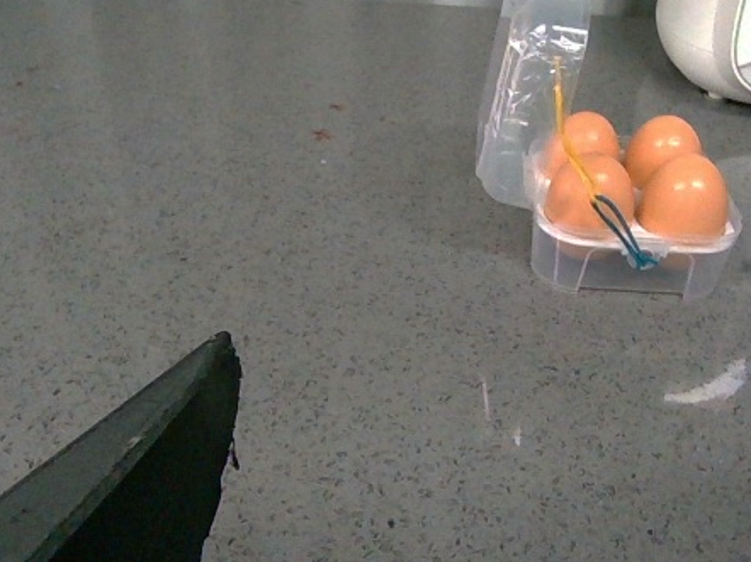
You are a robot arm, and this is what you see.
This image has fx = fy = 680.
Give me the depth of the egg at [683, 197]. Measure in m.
0.312 m
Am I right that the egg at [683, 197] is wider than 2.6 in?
No
